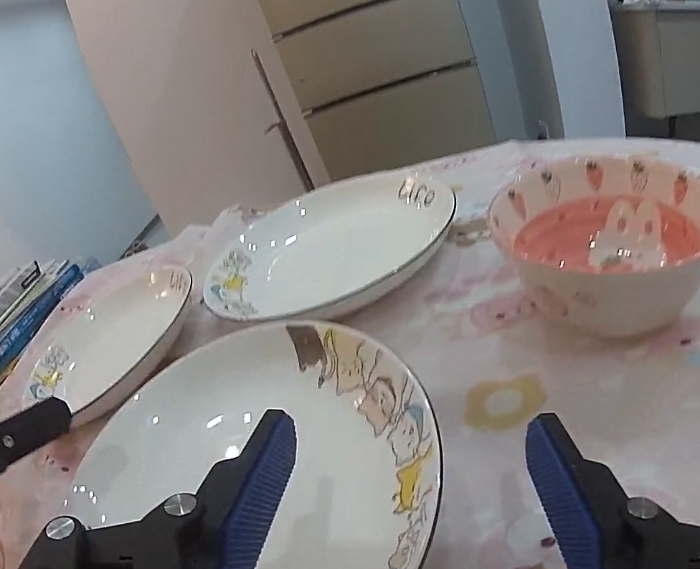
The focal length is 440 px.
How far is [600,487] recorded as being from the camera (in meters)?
0.07

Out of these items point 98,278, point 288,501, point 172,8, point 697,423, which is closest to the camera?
point 697,423

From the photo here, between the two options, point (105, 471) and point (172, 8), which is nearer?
point (105, 471)

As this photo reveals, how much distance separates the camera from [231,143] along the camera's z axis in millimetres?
1689

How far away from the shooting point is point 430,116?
3.901 feet

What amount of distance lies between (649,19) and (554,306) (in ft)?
4.79

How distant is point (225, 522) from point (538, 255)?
0.700 ft

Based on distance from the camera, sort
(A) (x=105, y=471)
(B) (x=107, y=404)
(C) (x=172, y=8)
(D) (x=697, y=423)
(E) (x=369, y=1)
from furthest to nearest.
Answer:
(C) (x=172, y=8) > (E) (x=369, y=1) > (B) (x=107, y=404) > (A) (x=105, y=471) > (D) (x=697, y=423)

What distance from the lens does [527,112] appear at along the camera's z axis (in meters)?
1.56

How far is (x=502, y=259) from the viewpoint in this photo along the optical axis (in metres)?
0.27

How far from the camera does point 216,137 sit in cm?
170.2

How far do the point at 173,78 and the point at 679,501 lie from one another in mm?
1947

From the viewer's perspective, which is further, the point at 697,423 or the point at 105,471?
the point at 105,471

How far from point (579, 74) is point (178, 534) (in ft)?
4.86

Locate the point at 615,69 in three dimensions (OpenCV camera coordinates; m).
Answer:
(0.826, -0.709, 1.104)

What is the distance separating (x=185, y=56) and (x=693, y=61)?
6.265 feet

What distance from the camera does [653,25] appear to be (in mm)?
987

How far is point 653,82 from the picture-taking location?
1116 millimetres

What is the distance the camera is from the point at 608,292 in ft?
0.48

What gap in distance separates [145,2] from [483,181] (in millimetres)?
1776

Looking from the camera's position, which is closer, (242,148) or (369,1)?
(369,1)

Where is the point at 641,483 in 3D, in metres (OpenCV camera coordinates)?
(0.105, 0.073, 0.123)

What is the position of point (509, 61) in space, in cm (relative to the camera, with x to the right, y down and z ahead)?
(61.2, -90.7, 152.2)
